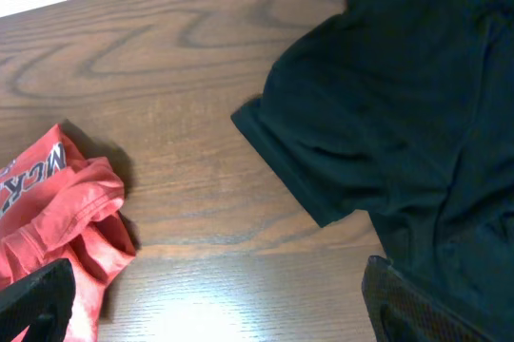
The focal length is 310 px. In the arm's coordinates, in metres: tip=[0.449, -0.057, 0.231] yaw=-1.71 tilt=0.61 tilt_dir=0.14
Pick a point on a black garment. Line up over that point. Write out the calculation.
Black garment: pixel (383, 123)
Where the gripper would land: (259, 237)
Error right in the picture: about 0.123 m
Error up in the picture: about 0.113 m
Picture right, in the arm's axes = (cos(yaw), sin(yaw)) = (cos(-1.71), sin(-1.71)) = (-0.139, -0.990)
Picture up, in the arm's axes = (-sin(yaw), cos(yaw)) = (0.990, -0.139)
Move = error right * picture right + error up * picture up = 0.123 * (-0.139, -0.990) + 0.113 * (0.990, -0.139) = (0.095, -0.137) m
New position = tip + move = (0.449, -0.057) + (0.095, -0.137) = (0.544, -0.194) m
Length of the move = sqrt(0.095^2 + (-0.137)^2) = 0.167 m
Lined up to begin with (within 0.02 m)? 0.167 >= 0.02, so no
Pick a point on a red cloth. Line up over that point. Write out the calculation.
Red cloth: pixel (33, 217)
Where the gripper would land: (259, 237)
Error right in the picture: about -0.221 m
Error up in the picture: about 0.018 m
Picture right, in the arm's axes = (cos(yaw), sin(yaw)) = (cos(-1.71), sin(-1.71)) = (-0.139, -0.990)
Picture up, in the arm's axes = (-sin(yaw), cos(yaw)) = (0.990, -0.139)
Move = error right * picture right + error up * picture up = -0.221 * (-0.139, -0.990) + 0.018 * (0.990, -0.139) = (0.049, 0.216) m
New position = tip + move = (0.449, -0.057) + (0.049, 0.216) = (0.498, 0.159) m
Length of the move = sqrt(0.049^2 + 0.216^2) = 0.221 m
Lined up to begin with (within 0.02 m)? 0.221 >= 0.02, so no
